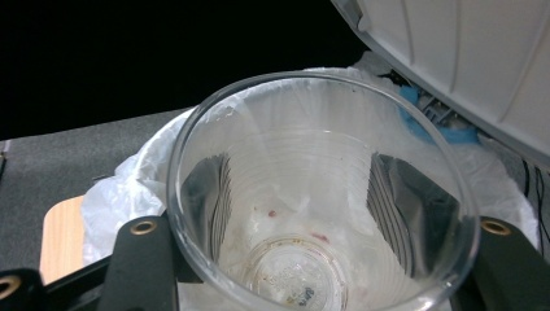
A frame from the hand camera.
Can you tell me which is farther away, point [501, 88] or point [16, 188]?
Point [16, 188].

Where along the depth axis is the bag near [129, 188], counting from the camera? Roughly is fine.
About 15 cm.

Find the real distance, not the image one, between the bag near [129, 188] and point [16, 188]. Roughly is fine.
About 140 cm.

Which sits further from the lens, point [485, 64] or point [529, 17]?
Point [485, 64].

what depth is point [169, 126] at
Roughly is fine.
About 18 cm.

